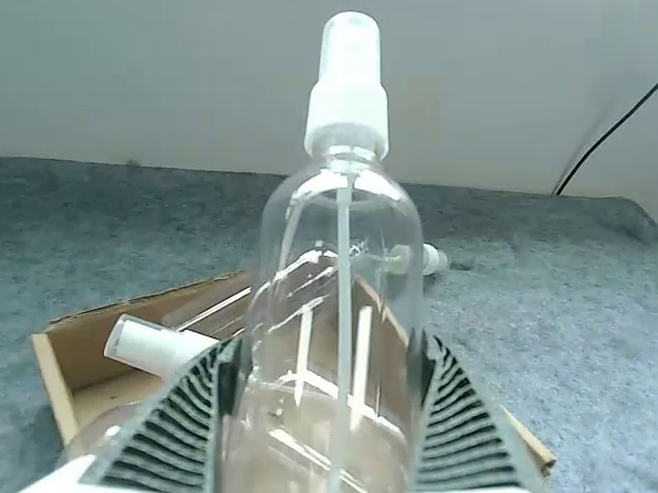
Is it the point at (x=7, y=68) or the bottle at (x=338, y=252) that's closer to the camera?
the bottle at (x=338, y=252)
